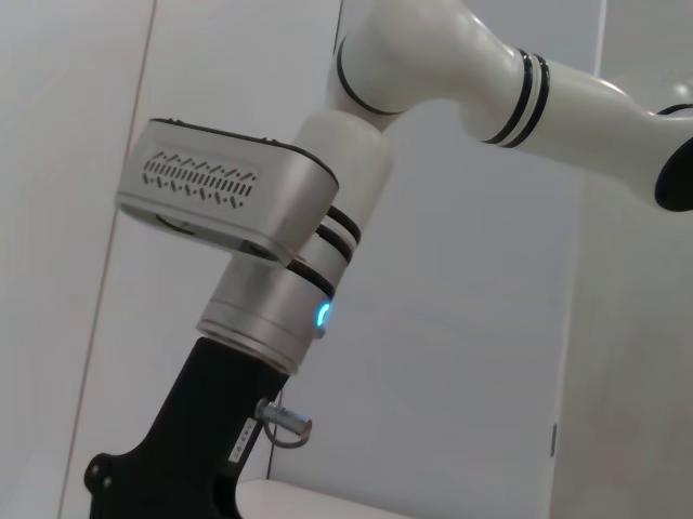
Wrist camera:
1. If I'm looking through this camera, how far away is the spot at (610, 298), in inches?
Approx. 66.5 inches.
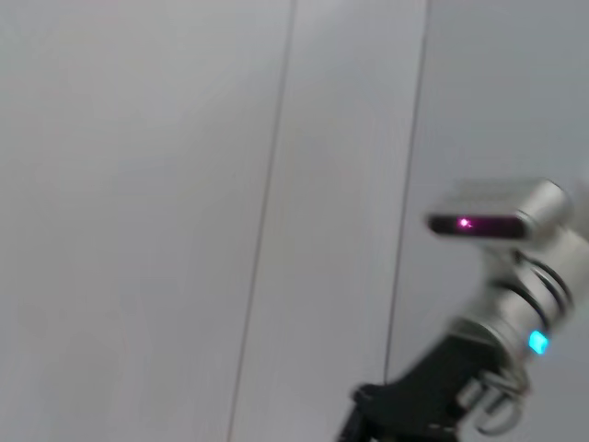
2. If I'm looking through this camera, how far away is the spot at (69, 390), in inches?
Approx. 19.6 inches.
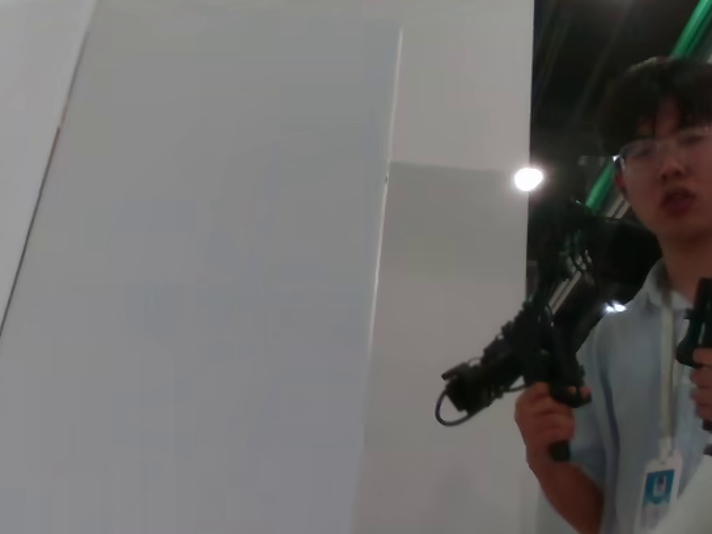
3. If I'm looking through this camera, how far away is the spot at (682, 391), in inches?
Approx. 39.8 inches.
